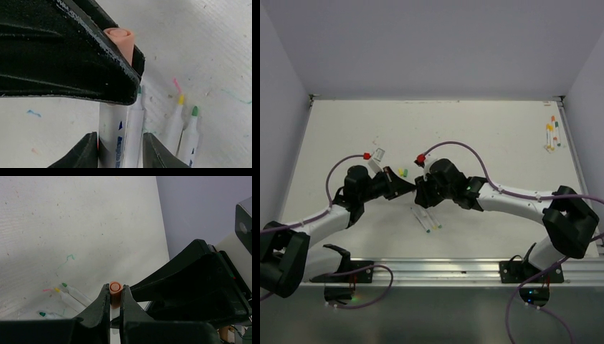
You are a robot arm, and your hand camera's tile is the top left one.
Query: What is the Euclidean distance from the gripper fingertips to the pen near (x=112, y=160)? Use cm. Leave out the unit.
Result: 1.8
